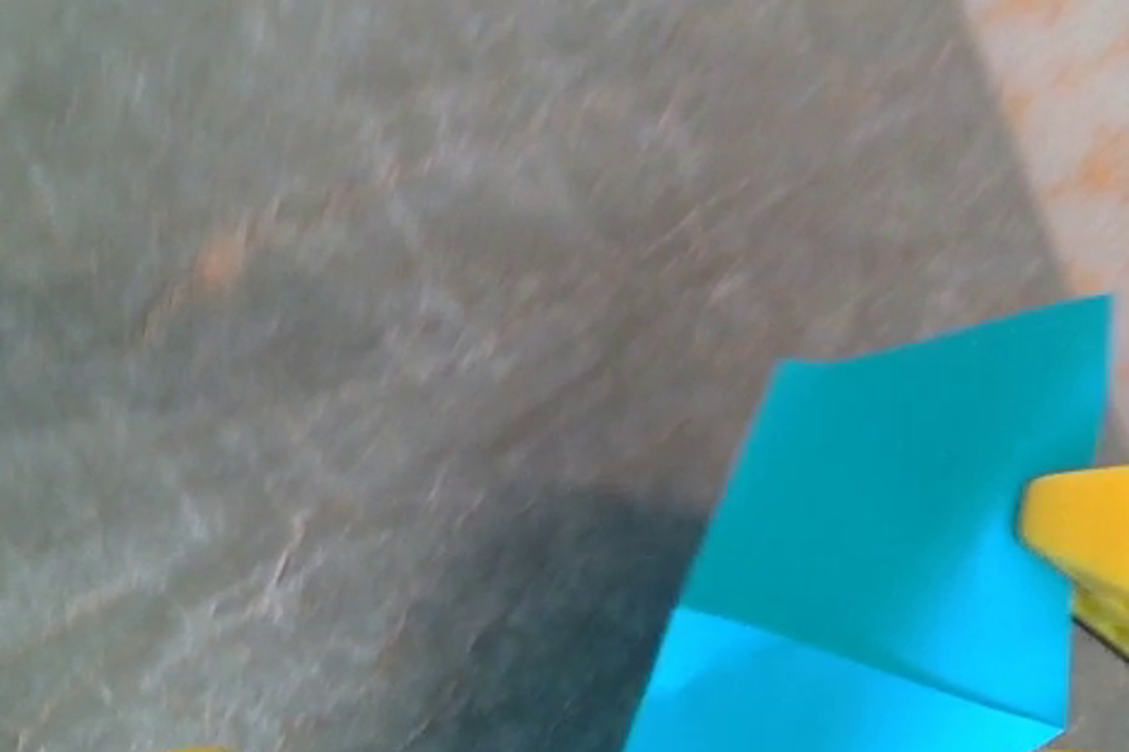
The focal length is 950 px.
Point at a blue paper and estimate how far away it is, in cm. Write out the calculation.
Position in the image: (864, 656)
Opposite edges: (678, 607), (1043, 742)
Size in the image = sqrt((1043 - 678)^2 + (742 - 607)^2) = 389 px
Physical size: about 7.8 cm
Distance = focal length * physical size / size in the image = 950 * 7.8 / 389 = 19.0 cm
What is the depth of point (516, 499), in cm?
29.6
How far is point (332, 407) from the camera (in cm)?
26.4
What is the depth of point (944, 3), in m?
0.627
